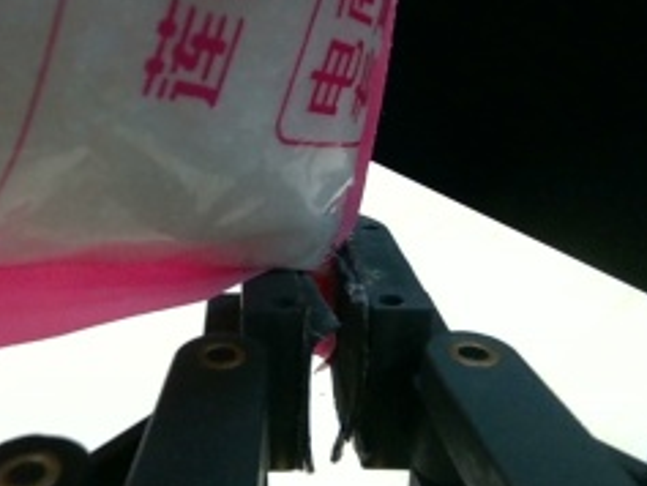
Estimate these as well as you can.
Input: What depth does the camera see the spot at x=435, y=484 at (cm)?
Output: 7.6 cm
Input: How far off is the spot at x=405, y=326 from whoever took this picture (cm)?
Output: 7.7 cm
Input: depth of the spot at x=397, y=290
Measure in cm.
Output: 8.1 cm
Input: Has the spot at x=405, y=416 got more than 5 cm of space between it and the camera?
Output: yes
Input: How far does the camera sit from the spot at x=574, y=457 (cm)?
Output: 5.6 cm
